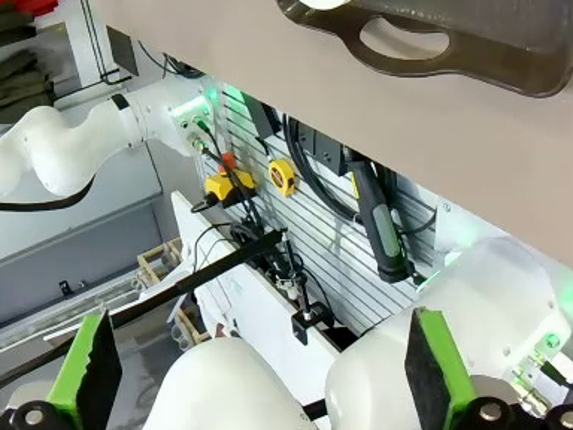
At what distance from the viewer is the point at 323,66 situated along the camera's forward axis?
48.9 cm

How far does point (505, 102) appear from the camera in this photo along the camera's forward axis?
332mm

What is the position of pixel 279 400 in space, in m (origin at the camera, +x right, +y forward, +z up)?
(-0.005, 0.456, -0.163)

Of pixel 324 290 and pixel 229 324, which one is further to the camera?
pixel 229 324

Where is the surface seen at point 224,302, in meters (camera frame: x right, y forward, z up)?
(-0.167, 1.461, -0.240)

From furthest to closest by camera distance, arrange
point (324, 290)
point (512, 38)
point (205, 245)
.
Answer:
1. point (205, 245)
2. point (324, 290)
3. point (512, 38)

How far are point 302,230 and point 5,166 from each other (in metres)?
0.584

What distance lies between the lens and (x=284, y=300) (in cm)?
109.4

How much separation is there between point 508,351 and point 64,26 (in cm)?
424.4

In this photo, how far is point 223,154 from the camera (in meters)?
1.118

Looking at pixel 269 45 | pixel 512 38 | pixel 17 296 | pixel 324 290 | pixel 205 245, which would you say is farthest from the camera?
pixel 17 296

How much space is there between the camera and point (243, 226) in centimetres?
114.1

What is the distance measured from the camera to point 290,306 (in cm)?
108.0

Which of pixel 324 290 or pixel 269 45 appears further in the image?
pixel 324 290

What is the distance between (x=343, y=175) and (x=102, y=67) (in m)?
3.951

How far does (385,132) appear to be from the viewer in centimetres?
45.5

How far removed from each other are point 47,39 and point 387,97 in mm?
4154

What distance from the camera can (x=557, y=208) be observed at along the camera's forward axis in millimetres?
332

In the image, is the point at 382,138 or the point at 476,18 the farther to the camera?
the point at 382,138

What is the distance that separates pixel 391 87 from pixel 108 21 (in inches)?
34.01

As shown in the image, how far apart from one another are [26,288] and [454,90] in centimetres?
489.9

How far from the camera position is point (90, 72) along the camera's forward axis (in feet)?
13.789

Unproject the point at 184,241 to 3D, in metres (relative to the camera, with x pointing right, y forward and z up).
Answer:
(-0.288, 1.513, -0.076)
